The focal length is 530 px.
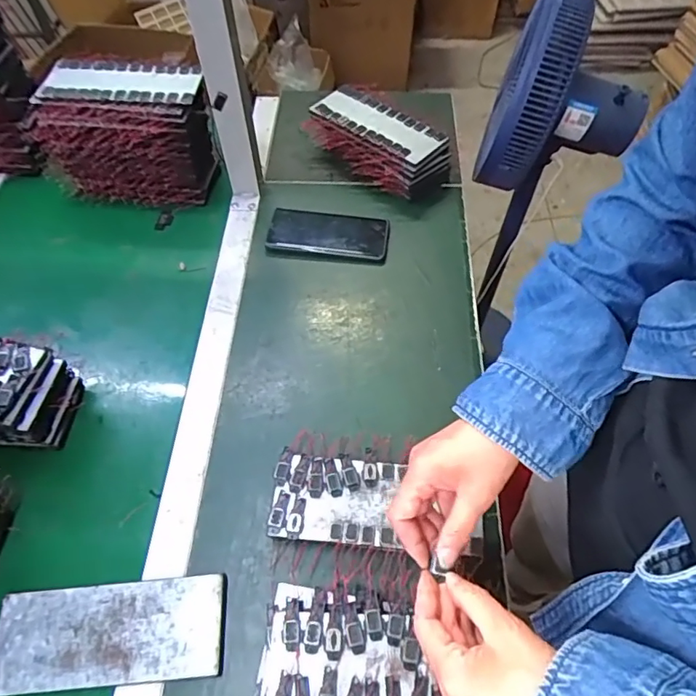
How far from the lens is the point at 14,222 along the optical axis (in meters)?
0.762

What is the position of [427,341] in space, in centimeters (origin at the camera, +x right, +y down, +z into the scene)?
(9.7, -0.8, 64.8)

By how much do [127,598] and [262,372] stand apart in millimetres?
264

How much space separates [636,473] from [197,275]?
0.558 m

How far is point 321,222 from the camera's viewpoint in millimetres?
731

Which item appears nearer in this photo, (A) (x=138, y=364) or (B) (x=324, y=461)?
(B) (x=324, y=461)

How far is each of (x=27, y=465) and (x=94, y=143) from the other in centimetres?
41.6

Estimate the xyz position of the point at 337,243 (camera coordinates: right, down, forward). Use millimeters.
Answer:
(-14, -140, 708)

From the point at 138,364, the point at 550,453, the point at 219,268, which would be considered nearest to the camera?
the point at 550,453

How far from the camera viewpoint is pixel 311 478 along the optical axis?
52.1 centimetres

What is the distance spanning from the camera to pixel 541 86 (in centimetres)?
73.6

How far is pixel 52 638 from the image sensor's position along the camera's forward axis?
470 millimetres

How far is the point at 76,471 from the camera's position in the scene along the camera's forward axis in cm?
57.1

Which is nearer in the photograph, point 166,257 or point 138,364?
point 138,364

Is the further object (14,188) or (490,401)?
(14,188)

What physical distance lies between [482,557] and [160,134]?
0.618 m

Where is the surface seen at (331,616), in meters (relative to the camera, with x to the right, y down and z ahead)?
(-0.014, 0.225, 0.447)

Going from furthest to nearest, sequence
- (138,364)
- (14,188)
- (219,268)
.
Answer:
(14,188)
(219,268)
(138,364)

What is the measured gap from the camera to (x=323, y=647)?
1.423ft

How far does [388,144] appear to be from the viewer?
73.6 centimetres

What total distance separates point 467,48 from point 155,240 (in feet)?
6.958

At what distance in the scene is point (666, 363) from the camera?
0.983ft

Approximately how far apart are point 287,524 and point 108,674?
19.0 cm
